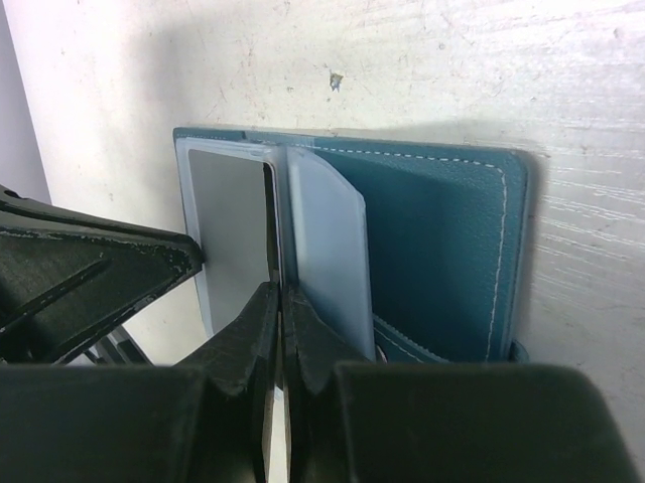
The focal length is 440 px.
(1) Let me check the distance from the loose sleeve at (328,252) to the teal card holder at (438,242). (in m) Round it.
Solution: 0.03 meters
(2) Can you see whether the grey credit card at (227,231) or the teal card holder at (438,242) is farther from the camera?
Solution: the grey credit card
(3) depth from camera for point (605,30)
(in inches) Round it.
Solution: 3 inches
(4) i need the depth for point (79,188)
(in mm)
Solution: 396 millimeters
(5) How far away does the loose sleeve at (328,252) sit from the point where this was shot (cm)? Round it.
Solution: 13 centimeters
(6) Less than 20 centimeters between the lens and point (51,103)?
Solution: no
